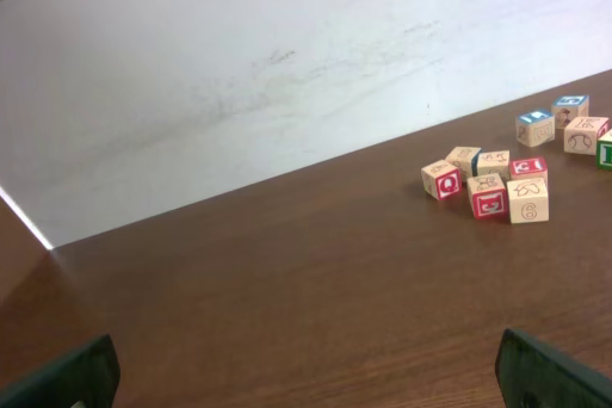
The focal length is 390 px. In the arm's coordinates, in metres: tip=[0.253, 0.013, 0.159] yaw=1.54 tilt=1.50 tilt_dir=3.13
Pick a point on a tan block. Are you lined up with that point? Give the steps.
Tan block: at (530, 203)
Spot straight below the gripper: below the image
Error right in the image ≈ 0.157 m
Error up in the image ≈ 0.235 m
Image right, in the arm's axes = (cos(yaw), sin(yaw)) = (cos(1.54), sin(1.54)) = (0.031, 1.000)
Image up, in the arm's axes = (-sin(yaw), cos(yaw)) = (-1.000, 0.031)
Move = error right × image right + error up × image up = 0.157 × (0.031, 1.000) + 0.235 × (-1.000, 0.031) = (-0.230, 0.164) m
Goal = tip + move = (0.253, 0.013) + (-0.230, 0.164) = (0.023, 0.177) m
Distance to move = √((-0.230)² + 0.164²) = 0.282 m
Lined up (within 0.02 m)? 0.282 ≥ 0.02, so no
